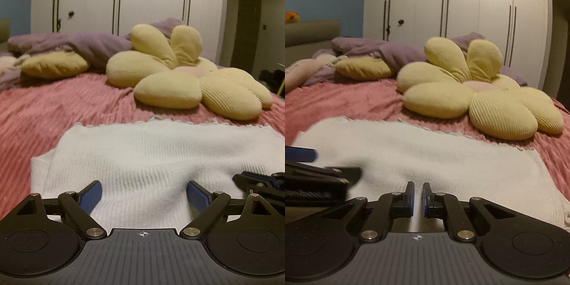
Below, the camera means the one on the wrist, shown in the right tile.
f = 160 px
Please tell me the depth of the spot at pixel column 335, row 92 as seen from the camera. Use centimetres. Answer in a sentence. The depth of the spot at pixel column 335, row 92 is 50.0 cm.
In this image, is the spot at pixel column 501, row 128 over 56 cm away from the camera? nope
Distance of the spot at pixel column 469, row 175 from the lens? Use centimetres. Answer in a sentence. The distance from the camera to the spot at pixel column 469, row 175 is 16.8 cm.
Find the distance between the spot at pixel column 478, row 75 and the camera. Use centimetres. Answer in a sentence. The z-distance from the camera to the spot at pixel column 478, row 75 is 53.1 cm.
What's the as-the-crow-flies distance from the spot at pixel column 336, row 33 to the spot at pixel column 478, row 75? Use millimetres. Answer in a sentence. The vector from the spot at pixel column 336, row 33 to the spot at pixel column 478, row 75 has a length of 1738 mm.
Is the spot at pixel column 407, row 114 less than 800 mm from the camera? yep
